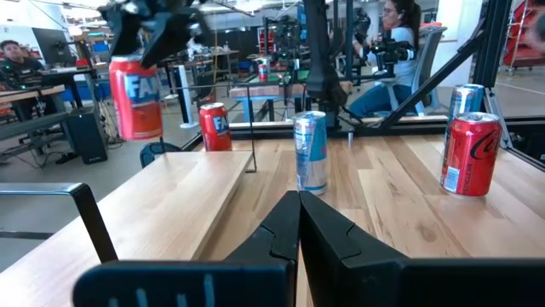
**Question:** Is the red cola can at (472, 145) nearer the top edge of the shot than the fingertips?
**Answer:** yes

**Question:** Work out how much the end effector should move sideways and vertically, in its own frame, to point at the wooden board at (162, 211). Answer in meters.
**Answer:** 0.163 meters to the left; 0.142 meters down

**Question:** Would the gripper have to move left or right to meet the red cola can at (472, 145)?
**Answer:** right

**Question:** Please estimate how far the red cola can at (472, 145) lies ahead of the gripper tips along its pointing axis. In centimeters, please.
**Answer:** 27.4 centimeters

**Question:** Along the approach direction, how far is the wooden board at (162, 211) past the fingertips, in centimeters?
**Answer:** 22.7 centimeters

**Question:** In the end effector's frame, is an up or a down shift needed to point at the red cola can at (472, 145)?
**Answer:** down

